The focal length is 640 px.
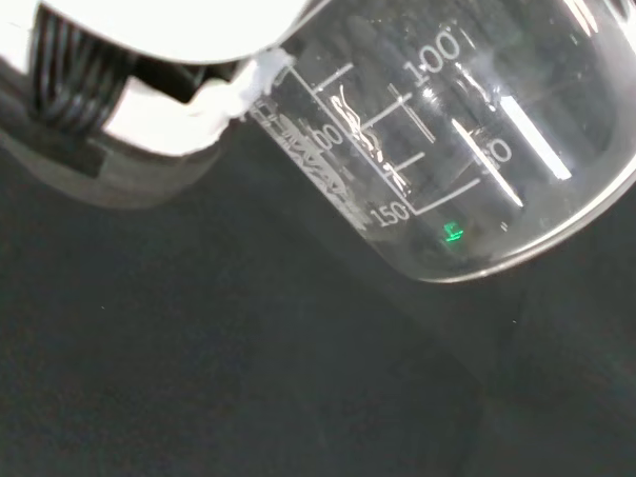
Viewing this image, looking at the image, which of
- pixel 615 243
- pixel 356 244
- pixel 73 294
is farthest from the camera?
pixel 615 243

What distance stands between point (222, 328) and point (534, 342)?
0.597ft

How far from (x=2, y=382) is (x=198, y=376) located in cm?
6.8

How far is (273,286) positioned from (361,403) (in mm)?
68

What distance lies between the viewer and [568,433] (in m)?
0.36

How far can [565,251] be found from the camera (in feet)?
1.22

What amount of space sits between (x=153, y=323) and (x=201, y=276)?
2.7 cm

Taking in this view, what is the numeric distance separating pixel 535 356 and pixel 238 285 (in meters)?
0.18

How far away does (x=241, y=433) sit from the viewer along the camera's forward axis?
25.9 centimetres

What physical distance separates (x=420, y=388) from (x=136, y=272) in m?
0.15

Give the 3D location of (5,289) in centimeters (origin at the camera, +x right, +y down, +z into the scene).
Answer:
(-10.6, 1.7, 22.2)

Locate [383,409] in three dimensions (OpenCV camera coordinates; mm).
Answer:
(30, 78, 296)

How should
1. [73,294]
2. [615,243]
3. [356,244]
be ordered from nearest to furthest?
[73,294] < [356,244] < [615,243]

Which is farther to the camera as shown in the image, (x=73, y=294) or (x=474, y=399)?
(x=474, y=399)

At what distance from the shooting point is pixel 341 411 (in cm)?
28.4

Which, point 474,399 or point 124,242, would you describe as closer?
point 124,242

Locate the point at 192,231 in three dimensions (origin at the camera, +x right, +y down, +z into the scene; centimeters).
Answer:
(-5.0, -0.3, 25.8)

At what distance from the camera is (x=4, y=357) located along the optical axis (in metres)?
0.22

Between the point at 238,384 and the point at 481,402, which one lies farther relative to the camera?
the point at 481,402

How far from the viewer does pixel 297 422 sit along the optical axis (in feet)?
0.89

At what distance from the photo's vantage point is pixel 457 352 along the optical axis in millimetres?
323

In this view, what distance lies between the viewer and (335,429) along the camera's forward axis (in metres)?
0.28

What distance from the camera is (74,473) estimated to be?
0.23 metres
